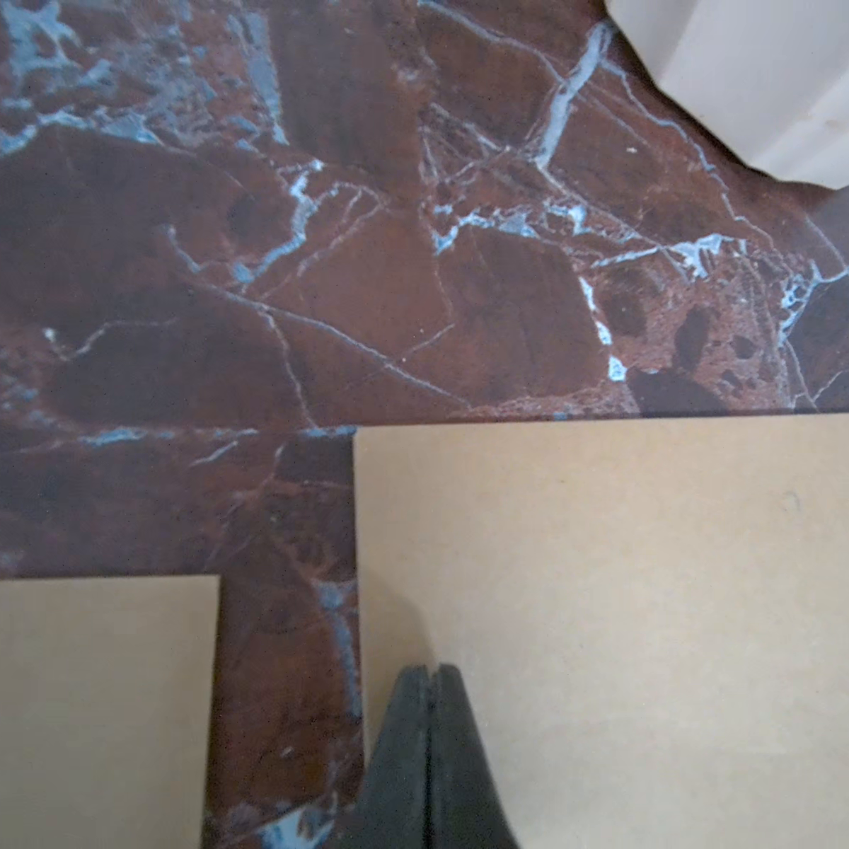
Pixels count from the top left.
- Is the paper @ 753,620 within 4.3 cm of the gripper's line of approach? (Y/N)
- N
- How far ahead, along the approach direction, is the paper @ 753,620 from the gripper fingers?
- 2.4 cm from the fingertips.
